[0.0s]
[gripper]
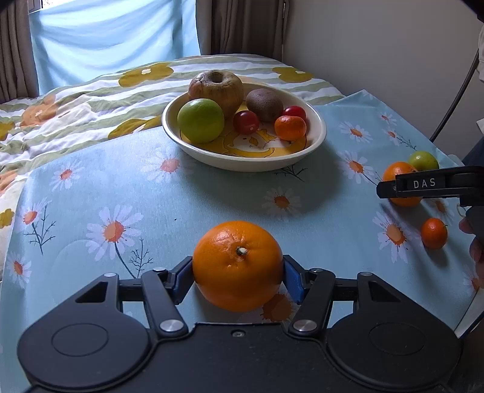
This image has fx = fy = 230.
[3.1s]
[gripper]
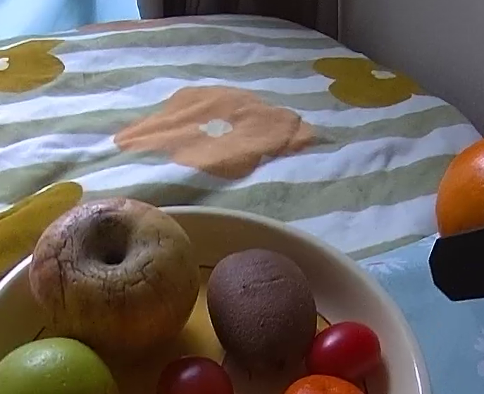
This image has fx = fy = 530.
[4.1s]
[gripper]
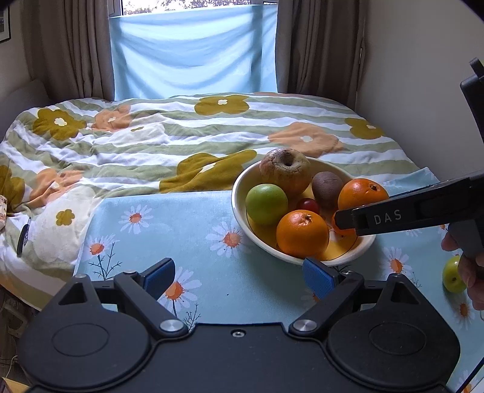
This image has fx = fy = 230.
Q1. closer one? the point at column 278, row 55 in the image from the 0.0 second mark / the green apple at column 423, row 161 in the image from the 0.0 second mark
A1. The green apple at column 423, row 161 in the image from the 0.0 second mark.

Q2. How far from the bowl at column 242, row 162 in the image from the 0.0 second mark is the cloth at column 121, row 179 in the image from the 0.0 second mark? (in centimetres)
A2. 13.5 cm.

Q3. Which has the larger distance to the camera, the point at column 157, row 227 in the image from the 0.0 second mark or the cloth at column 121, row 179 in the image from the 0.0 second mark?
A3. The cloth at column 121, row 179 in the image from the 0.0 second mark.

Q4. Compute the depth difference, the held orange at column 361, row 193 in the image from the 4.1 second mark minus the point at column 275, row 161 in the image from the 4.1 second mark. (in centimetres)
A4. -9.9 cm.

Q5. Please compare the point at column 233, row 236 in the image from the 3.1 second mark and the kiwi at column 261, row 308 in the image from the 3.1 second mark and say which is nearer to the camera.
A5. The kiwi at column 261, row 308 in the image from the 3.1 second mark.

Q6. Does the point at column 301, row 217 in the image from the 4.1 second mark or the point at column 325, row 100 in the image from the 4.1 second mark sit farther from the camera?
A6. The point at column 325, row 100 in the image from the 4.1 second mark.

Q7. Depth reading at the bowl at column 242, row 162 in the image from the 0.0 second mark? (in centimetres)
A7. 19.6 cm.

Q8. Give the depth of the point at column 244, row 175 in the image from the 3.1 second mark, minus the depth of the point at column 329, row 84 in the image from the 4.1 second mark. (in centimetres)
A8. -55.3 cm.

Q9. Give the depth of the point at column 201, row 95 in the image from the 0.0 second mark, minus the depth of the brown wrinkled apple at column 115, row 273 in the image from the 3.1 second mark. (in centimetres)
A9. 4.6 cm.

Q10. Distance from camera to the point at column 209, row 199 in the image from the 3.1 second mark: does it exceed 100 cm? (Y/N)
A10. N.

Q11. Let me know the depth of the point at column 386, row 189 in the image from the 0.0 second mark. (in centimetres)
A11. 19.2 cm.

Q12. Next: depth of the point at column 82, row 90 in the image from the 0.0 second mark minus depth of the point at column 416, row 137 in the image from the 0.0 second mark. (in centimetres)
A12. 40.6 cm.

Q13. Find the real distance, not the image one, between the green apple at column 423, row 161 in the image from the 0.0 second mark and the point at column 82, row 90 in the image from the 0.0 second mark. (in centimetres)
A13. 119.0 cm.

